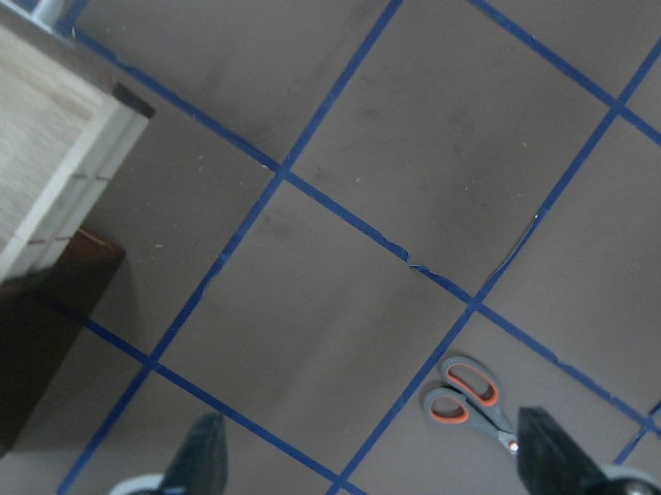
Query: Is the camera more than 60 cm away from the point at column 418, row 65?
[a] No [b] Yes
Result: a
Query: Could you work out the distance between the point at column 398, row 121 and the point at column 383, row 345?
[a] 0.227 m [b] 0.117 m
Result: a
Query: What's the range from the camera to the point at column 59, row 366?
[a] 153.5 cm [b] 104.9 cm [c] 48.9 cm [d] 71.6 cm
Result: c
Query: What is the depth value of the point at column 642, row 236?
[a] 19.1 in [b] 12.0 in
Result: a
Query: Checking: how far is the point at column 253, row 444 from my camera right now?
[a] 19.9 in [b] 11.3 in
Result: a
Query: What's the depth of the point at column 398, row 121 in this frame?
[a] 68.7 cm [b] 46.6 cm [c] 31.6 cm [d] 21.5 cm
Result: b
